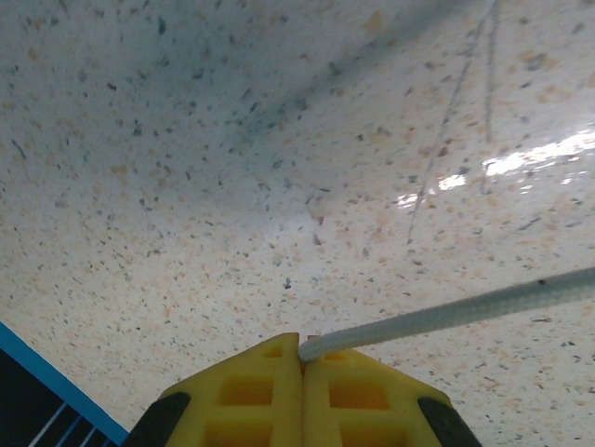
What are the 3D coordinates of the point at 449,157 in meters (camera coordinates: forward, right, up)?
(0.103, 0.043, 0.018)

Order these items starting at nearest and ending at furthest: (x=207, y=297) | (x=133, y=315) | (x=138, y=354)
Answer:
(x=207, y=297) → (x=133, y=315) → (x=138, y=354)

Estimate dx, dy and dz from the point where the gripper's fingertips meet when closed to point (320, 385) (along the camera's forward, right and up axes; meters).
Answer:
(-0.026, 0.003, 0.004)

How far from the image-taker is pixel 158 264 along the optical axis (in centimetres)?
16.0

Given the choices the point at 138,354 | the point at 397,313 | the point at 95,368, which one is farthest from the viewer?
the point at 95,368

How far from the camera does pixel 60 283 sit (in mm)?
188

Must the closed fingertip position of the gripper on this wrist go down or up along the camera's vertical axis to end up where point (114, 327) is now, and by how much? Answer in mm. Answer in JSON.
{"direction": "down", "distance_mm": 23}

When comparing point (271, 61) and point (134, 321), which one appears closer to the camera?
point (271, 61)

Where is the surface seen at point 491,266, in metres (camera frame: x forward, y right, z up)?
(0.119, 0.064, -0.014)

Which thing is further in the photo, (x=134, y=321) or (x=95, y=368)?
(x=95, y=368)

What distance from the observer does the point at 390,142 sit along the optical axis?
0.342 ft

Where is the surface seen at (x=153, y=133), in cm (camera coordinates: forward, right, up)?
(12.3, -4.9, 3.0)

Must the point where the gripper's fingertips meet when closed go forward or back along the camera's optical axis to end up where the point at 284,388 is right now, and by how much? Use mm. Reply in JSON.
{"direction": "back", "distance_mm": 27}

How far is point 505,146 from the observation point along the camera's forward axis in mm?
97

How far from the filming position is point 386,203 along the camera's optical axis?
0.115 meters

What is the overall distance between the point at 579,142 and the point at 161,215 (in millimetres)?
138

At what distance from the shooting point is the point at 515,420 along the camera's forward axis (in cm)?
15.7

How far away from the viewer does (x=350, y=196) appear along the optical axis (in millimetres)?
117

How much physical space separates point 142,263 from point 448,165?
132 mm

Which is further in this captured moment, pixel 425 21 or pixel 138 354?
pixel 138 354

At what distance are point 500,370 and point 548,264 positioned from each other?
55 millimetres

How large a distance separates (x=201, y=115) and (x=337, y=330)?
100 millimetres

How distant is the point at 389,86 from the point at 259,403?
0.083 metres

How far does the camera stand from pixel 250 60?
10.1 cm

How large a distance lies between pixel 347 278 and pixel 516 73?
0.273ft

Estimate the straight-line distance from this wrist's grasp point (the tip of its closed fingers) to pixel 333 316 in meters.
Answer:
0.058

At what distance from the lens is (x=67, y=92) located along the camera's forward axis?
4.82 inches
